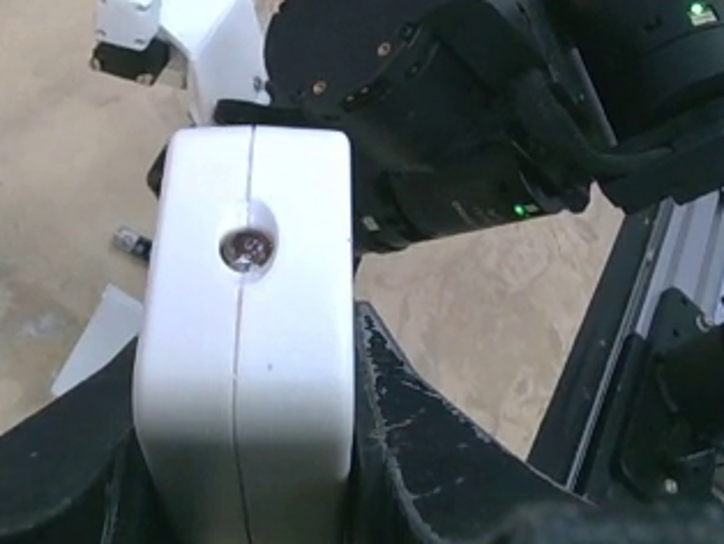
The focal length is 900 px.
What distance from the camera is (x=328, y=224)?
8.6 cm

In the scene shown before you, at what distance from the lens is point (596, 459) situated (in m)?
0.556

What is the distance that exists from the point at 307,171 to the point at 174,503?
36 millimetres

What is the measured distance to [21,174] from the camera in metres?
0.429

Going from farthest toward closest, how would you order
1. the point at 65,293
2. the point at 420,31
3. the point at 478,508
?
1. the point at 65,293
2. the point at 420,31
3. the point at 478,508

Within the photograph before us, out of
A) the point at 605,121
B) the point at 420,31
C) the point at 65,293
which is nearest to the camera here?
the point at 420,31

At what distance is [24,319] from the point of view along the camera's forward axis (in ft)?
1.297

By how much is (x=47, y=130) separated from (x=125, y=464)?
0.404m

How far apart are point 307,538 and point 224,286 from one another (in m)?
0.031

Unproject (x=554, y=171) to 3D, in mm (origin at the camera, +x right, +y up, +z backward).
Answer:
(63, 33, -298)

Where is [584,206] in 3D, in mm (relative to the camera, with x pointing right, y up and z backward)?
(77, 23, -316)

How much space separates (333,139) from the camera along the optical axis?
3.60 inches

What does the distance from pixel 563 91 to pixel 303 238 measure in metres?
0.207

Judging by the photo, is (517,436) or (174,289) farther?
(517,436)

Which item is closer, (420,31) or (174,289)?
(174,289)

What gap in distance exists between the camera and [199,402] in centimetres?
7.9

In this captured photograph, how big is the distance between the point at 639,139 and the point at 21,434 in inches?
9.08

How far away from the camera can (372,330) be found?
4.93 inches

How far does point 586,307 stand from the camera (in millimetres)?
648

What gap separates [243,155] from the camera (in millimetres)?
89

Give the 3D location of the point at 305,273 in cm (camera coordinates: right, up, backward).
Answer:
(-0.5, 0.0, -8.3)

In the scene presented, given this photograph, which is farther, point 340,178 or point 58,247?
point 58,247

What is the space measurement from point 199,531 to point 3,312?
1.069 ft
